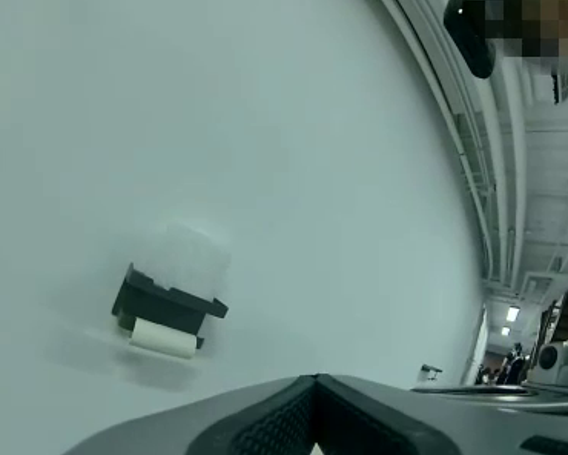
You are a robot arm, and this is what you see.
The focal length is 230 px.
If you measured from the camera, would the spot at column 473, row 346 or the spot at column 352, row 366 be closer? the spot at column 352, row 366
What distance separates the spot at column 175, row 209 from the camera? 0.410 meters
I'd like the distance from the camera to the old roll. 0.307 meters
